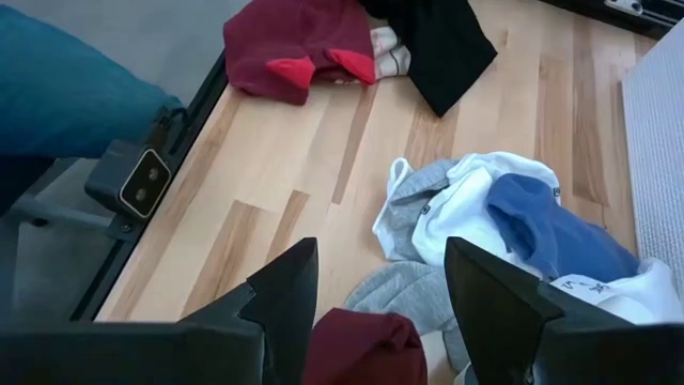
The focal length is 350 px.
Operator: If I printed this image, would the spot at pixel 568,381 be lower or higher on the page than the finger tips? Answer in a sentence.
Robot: In the image, the spot at pixel 568,381 appears lower than the finger tips.
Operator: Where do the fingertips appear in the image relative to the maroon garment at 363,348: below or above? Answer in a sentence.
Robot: The fingertips appear above the maroon garment at 363,348 in the image.
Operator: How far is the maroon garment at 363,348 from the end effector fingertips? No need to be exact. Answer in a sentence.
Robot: The gap is 12 centimeters.
